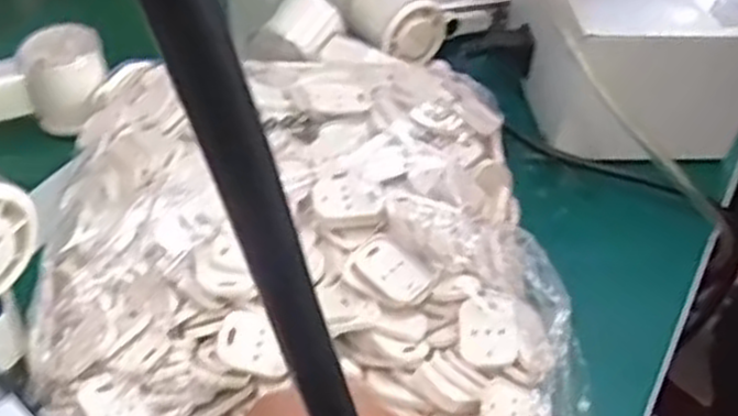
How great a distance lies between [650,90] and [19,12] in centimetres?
80.1

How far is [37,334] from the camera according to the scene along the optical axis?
426 mm

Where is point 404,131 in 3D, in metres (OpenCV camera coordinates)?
(0.021, -0.046, 0.523)

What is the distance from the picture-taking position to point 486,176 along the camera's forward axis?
0.524 meters

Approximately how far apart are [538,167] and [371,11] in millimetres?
182

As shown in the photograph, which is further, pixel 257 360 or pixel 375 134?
pixel 375 134

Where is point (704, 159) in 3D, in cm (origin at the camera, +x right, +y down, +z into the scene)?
(23.3, -3.4, 61.2)

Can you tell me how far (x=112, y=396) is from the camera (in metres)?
0.410

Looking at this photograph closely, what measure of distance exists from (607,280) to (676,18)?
182 mm

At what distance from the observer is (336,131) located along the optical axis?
1.713 feet

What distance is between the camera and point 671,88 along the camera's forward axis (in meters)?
0.560

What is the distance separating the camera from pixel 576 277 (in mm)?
618

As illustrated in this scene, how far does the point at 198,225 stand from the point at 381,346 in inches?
4.67

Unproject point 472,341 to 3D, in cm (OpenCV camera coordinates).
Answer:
(5.3, 6.9, 45.0)

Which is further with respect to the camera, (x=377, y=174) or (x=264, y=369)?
(x=377, y=174)

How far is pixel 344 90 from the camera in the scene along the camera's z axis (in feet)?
1.783

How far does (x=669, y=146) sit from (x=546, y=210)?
0.093 meters

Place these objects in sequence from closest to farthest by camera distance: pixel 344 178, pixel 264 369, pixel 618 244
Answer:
pixel 264 369 → pixel 344 178 → pixel 618 244

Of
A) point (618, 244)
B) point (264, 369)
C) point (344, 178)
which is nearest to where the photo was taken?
point (264, 369)

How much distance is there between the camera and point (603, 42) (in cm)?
53.2

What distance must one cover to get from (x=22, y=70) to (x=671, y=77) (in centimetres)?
42.1

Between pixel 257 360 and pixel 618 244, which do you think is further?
pixel 618 244

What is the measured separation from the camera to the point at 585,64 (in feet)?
1.739
